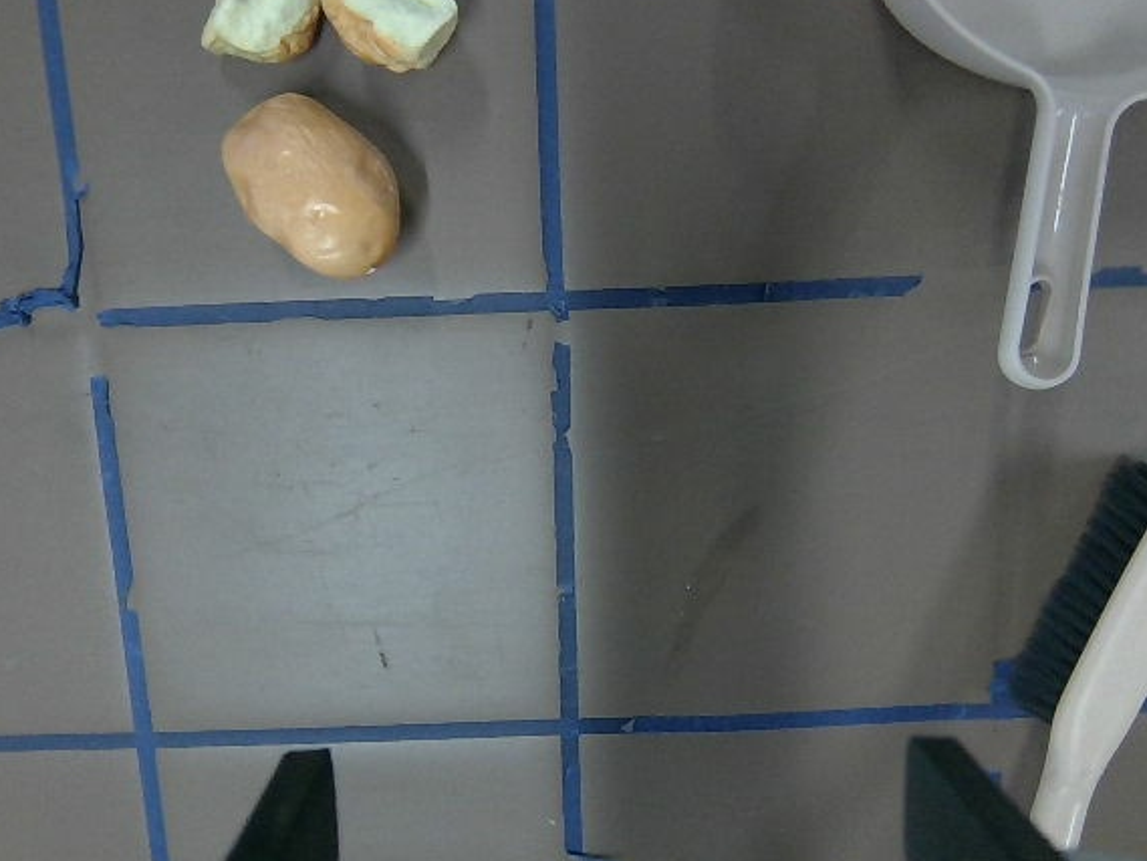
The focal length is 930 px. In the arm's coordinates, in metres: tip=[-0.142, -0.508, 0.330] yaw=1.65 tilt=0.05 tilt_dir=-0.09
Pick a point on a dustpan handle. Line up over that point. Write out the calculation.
Dustpan handle: pixel (1073, 128)
Spot straight below the gripper: (577, 432)
Offset right in the image ≈ 0.211 m
Offset up in the image ≈ 0.140 m
Image right, in the arm's axes = (cos(yaw), sin(yaw)) = (cos(1.65), sin(1.65)) = (-0.079, 0.997)
Image up, in the arm's axes = (-sin(yaw), cos(yaw)) = (-0.997, -0.079)
Move = offset right × image right + offset up × image up = 0.211 × (-0.079, 0.997) + 0.140 × (-0.997, -0.079) = (-0.156, 0.199) m
New position = tip + move = (-0.142, -0.508) + (-0.156, 0.199) = (-0.298, -0.309) m
Length of the move = √((-0.156)² + 0.199²) = 0.253 m
Lined up already (within 0.02 m)? 0.253 ≥ 0.02, so no
